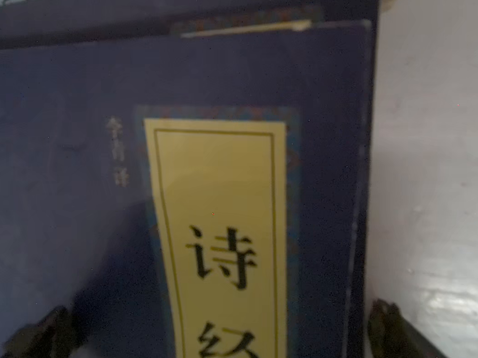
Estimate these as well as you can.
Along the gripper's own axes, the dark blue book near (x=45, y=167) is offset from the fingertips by 5 centimeters left, 4 centimeters up and 2 centimeters forward.
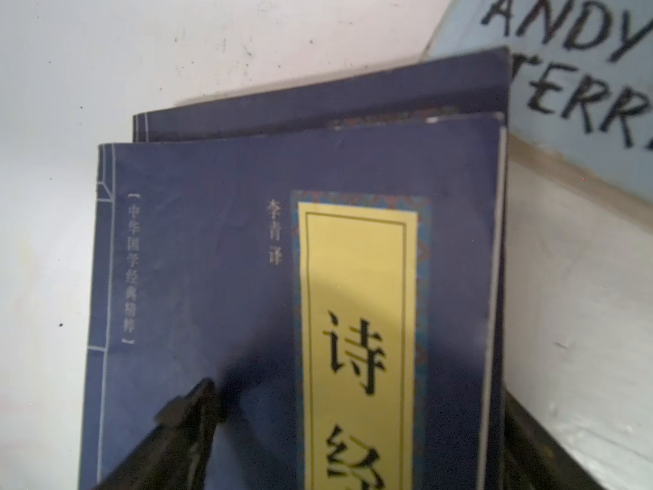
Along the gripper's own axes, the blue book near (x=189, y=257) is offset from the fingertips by 5 centimeters left, 3 centimeters up and 2 centimeters forward.
